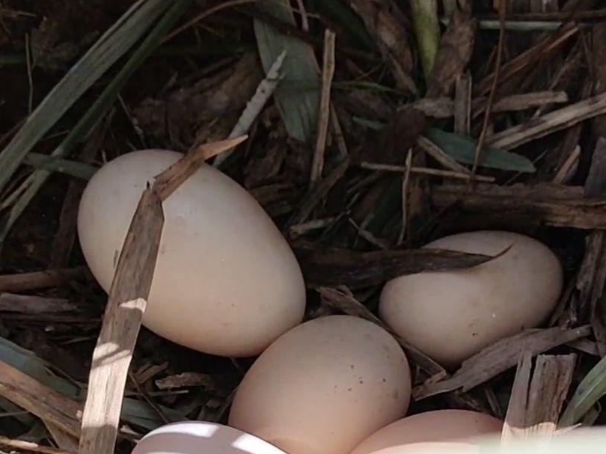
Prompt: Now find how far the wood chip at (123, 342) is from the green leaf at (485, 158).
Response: I get 12 centimeters.

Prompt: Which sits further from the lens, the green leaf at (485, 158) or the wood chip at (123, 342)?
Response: It would be the green leaf.

